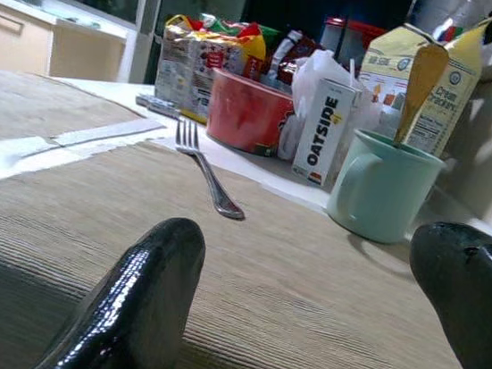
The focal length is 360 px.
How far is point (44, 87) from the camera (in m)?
0.41
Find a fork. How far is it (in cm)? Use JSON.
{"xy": [186, 145], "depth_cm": 38.5}
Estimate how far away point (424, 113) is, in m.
0.42
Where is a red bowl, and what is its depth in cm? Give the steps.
Position in the image: (249, 112)
Edges: (210, 102), (281, 127)
Size in the image = sqrt((281 - 210)^2 + (127 - 102)^2) = 75 px
Physical size: about 9.9 cm
Distance = focal length * physical size / size in the image = 360 * 9.9 / 75 = 47.5 cm
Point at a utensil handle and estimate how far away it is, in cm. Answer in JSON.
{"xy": [223, 205], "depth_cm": 26.5}
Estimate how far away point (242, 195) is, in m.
0.31
